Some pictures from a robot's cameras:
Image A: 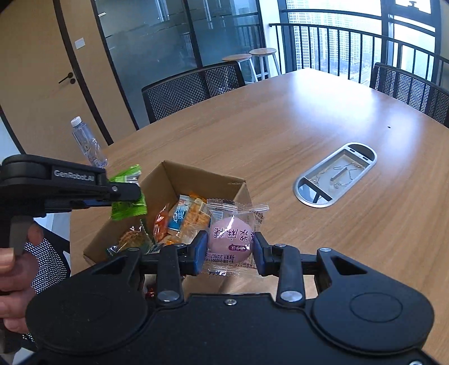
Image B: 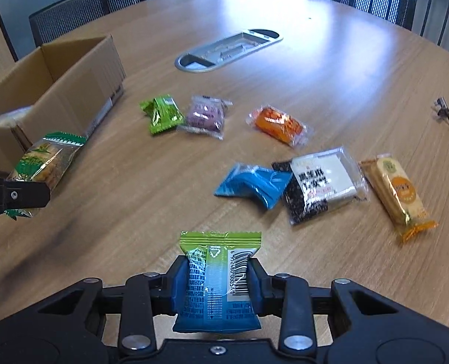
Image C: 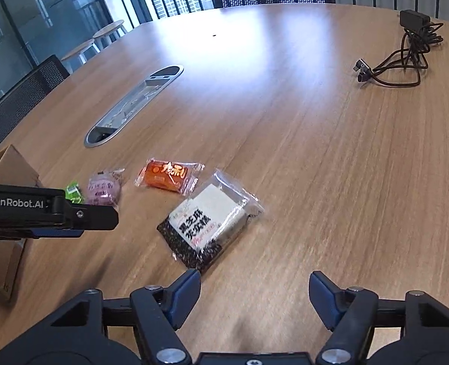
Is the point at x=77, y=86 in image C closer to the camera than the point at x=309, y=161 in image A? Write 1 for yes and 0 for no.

0

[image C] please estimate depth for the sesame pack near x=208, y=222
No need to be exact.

9in.

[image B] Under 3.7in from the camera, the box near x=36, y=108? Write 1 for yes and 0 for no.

0

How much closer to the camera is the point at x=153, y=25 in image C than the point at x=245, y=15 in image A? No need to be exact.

32in.

